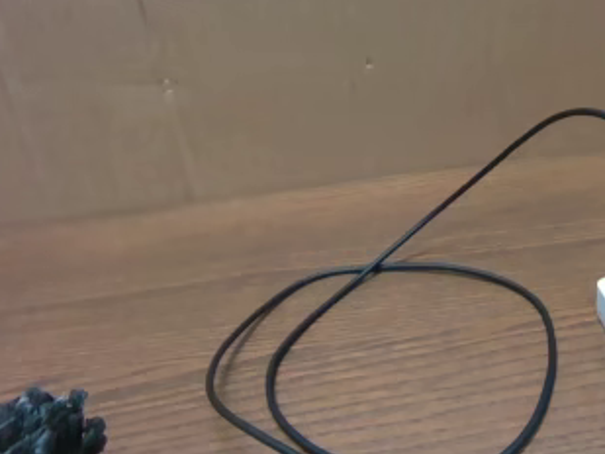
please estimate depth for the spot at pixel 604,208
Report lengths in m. Around 0.496 metres.
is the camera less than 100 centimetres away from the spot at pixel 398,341 yep
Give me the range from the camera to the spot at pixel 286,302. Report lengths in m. About 0.466 metres from the camera.
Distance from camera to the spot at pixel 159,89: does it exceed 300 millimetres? yep
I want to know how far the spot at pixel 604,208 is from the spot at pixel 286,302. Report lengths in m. They're about 0.268 metres apart.
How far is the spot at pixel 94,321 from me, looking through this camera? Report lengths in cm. Close to 49.5 centimetres.
